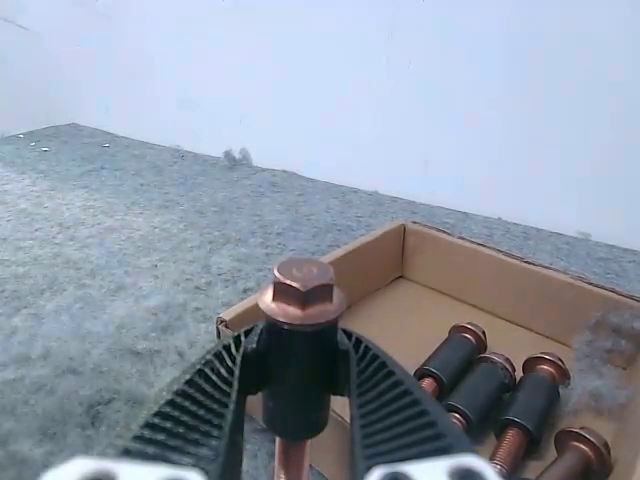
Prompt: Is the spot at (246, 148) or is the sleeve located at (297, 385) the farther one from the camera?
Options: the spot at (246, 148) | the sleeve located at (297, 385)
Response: the spot at (246, 148)

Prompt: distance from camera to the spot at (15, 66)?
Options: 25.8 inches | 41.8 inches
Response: 25.8 inches

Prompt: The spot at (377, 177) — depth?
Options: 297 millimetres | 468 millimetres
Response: 468 millimetres

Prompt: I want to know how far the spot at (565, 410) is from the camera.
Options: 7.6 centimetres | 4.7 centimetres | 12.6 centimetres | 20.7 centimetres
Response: 20.7 centimetres

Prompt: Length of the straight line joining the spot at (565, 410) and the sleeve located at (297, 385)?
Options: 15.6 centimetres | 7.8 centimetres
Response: 15.6 centimetres

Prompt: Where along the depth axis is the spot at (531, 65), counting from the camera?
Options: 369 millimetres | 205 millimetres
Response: 369 millimetres

